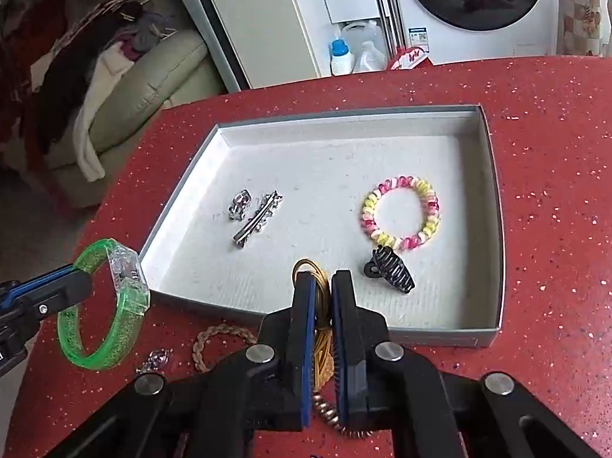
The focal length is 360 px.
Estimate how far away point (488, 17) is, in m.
1.05
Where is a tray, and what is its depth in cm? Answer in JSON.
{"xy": [324, 161], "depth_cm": 35.5}
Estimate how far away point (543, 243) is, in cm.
23.3
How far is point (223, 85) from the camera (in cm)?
131.1
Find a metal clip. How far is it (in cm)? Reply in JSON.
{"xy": [269, 203], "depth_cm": 32.6}
